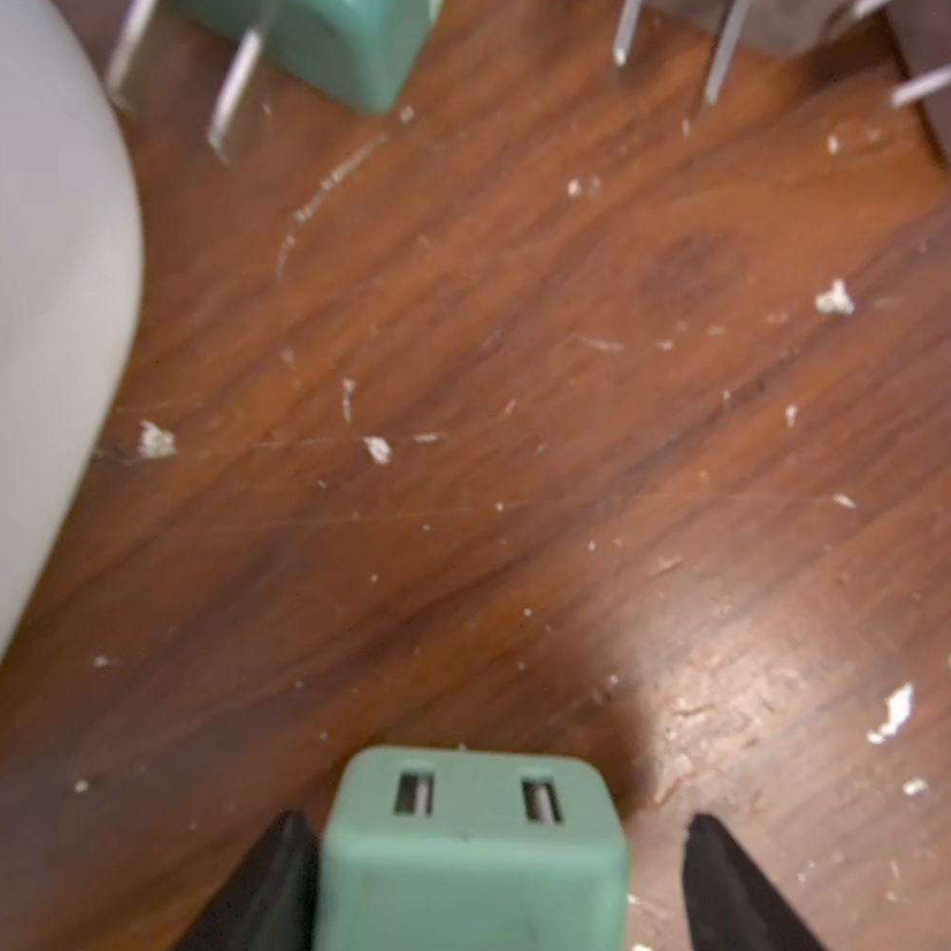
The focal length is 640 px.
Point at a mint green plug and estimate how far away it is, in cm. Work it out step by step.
Pixel: (472, 875)
Edge pixels: (321, 866), (627, 866)
Span in pixels = 627 - 321 = 306 px
Real span ≈ 3.7 cm
Depth = focal length * real span / span in pixels = 640 * 3.7 / 306 = 7.7 cm
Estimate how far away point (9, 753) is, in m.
0.100
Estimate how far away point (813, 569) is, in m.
0.104
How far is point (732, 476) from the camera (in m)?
0.102
